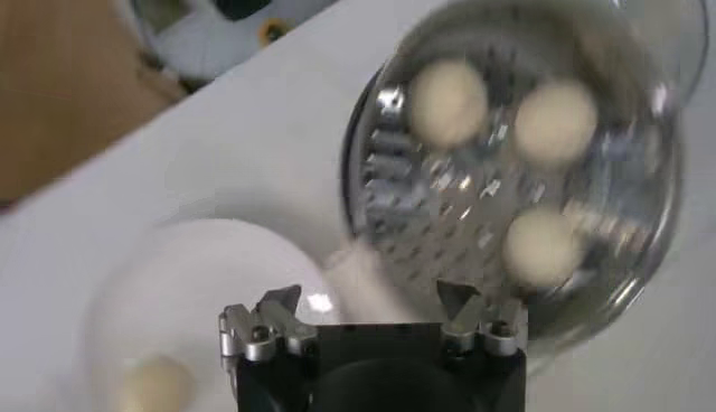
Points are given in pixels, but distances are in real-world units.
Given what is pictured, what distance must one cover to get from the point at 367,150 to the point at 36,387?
1.607 feet

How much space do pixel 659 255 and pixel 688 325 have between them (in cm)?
39.1

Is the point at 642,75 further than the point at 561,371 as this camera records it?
No

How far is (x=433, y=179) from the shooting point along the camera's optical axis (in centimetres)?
35.9

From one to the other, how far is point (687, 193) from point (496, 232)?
17.51 inches

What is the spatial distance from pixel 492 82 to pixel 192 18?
2.824ft

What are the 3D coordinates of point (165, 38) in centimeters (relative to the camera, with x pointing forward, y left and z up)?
(92.0, 49.2, 43.8)

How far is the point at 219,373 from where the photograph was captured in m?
0.476

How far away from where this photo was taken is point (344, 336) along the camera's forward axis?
163 millimetres

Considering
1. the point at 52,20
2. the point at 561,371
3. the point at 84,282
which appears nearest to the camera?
the point at 84,282

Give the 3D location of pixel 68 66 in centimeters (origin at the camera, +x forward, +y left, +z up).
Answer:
(109.6, 87.7, 43.8)

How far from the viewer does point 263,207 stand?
1.579 ft

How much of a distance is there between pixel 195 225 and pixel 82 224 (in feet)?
0.451

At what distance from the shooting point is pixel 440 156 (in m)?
0.358

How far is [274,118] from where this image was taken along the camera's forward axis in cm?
47.9

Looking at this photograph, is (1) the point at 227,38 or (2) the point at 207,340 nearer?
(2) the point at 207,340

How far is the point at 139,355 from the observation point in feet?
1.500

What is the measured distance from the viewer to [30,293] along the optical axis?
1.430 ft

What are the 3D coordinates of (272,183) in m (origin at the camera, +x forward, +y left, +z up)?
(0.482, 0.115, 0.038)

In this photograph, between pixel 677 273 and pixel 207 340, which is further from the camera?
pixel 677 273

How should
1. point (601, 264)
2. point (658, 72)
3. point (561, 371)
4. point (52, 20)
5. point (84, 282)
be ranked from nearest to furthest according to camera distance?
point (658, 72), point (601, 264), point (84, 282), point (561, 371), point (52, 20)

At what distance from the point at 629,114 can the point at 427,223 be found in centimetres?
21.3

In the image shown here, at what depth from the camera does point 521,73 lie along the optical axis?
0.369 m
